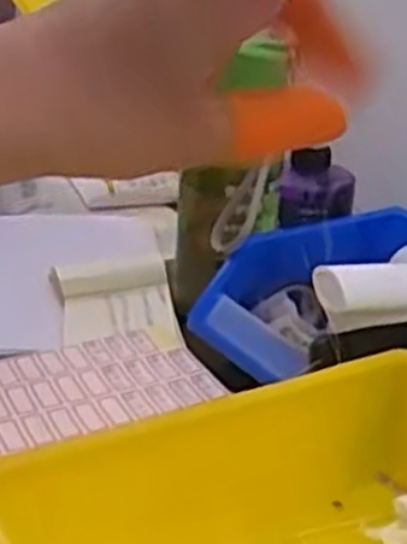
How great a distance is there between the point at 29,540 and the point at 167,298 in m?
0.315

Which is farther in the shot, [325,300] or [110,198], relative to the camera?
[110,198]

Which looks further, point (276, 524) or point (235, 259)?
point (235, 259)

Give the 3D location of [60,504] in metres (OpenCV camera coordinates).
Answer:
(-0.057, 0.094, 0.383)

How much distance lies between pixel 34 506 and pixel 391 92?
1.426 feet

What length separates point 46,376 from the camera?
57.6cm

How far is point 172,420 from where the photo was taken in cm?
41.3

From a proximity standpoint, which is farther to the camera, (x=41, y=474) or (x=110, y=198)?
(x=110, y=198)

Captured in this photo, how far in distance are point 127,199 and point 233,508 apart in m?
0.493

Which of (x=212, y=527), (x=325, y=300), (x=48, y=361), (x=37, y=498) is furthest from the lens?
(x=48, y=361)

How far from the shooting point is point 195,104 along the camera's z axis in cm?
25.8

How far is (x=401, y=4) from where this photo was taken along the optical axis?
656 millimetres

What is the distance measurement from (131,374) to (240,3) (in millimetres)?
375

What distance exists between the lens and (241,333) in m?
0.598

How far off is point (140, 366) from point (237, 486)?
17.8 centimetres

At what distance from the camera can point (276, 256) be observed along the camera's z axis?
2.015 feet

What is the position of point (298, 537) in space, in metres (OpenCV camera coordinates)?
(0.045, 0.126, 0.447)

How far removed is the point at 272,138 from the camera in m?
0.279

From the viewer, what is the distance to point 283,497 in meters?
0.446

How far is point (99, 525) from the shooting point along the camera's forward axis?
394 millimetres

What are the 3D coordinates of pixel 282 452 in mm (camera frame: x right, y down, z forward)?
(38, 86, 447)

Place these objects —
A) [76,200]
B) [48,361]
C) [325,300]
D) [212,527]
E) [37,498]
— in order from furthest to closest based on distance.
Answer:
[76,200] → [48,361] → [325,300] → [212,527] → [37,498]
